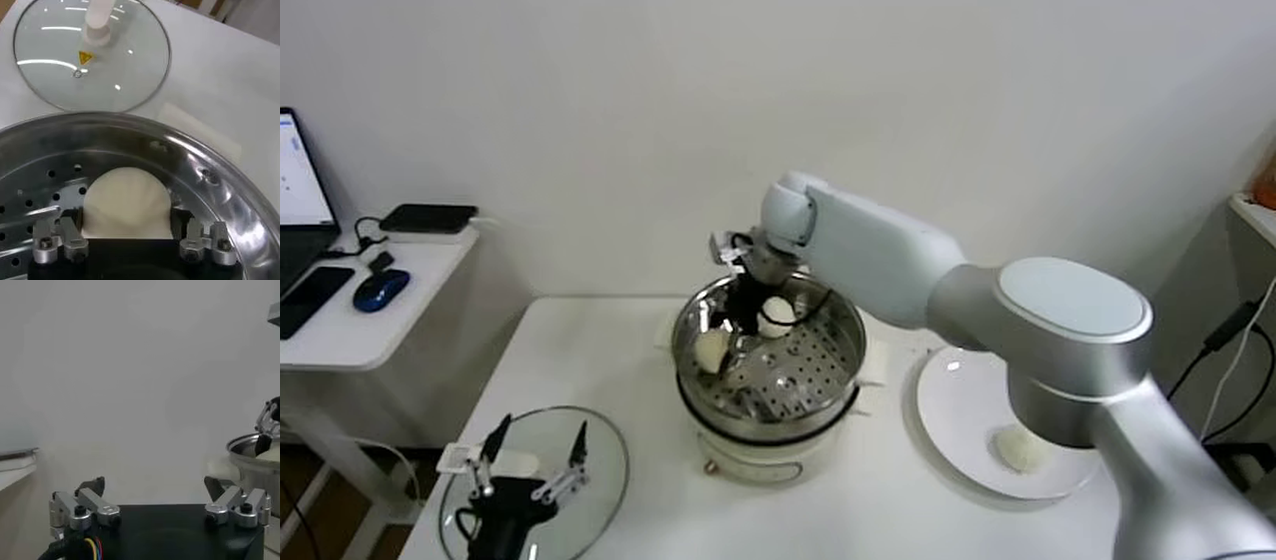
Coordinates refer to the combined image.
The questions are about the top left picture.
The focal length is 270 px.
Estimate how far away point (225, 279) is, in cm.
13.3
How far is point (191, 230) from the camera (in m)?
0.17
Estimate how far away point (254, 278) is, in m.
0.21
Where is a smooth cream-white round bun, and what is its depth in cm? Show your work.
Location: (126, 203)
Edge pixels: (83, 202), (171, 202)
Size in pixels = 171 − 83 = 88 px
Physical size ≈ 7.4 cm
Depth = focal length × physical size / size in pixels = 270 × 7.4 / 88 = 22.7 cm
